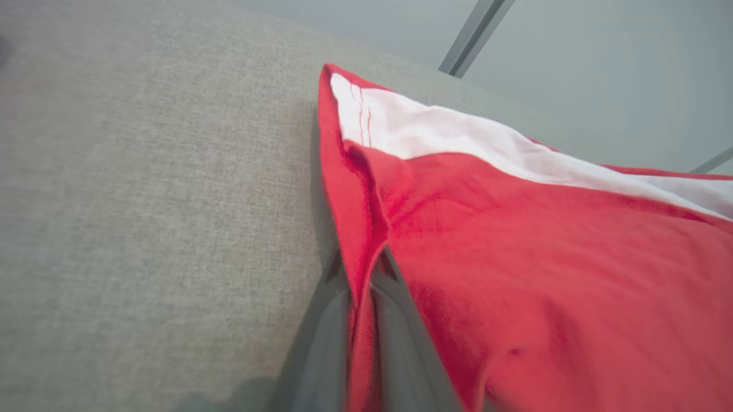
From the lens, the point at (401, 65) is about 24cm away.
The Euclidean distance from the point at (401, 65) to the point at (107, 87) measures 21cm.
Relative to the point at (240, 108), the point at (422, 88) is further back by 9cm.
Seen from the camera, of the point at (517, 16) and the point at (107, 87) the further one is the point at (517, 16).
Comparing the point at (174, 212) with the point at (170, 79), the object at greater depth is the point at (170, 79).
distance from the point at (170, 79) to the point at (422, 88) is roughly 17cm
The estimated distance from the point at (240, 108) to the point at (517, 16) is 60cm.
